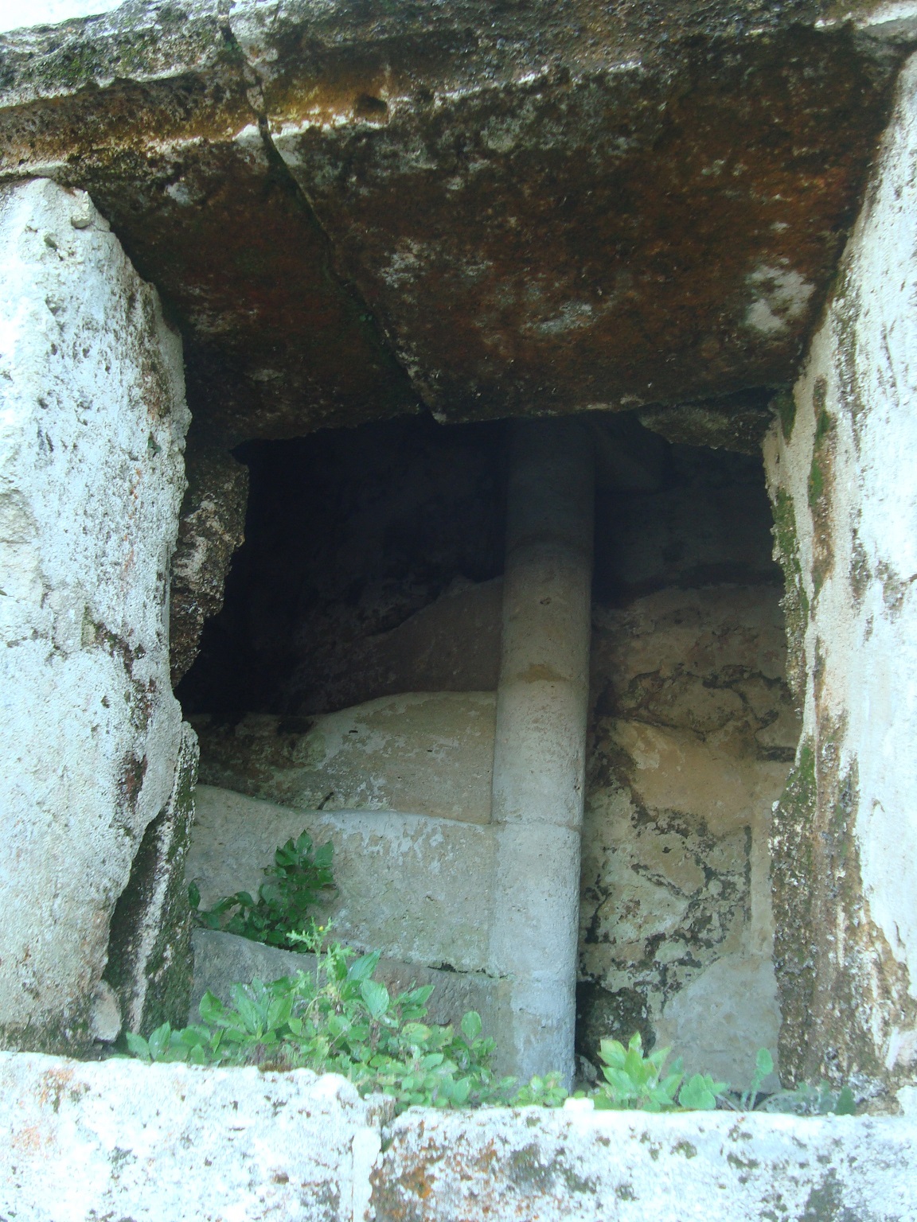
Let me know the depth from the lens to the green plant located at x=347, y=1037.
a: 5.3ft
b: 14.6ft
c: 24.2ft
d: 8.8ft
a
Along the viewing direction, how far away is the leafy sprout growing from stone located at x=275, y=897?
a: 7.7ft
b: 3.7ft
a
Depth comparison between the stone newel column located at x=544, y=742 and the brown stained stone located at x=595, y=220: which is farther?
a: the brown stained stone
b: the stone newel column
b
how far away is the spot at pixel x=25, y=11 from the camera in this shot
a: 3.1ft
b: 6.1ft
b
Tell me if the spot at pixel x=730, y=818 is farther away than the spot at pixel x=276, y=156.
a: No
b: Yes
b
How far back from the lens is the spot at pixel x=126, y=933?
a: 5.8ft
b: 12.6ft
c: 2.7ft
a
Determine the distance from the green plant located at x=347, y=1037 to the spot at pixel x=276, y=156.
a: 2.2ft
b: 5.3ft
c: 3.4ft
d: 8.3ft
c
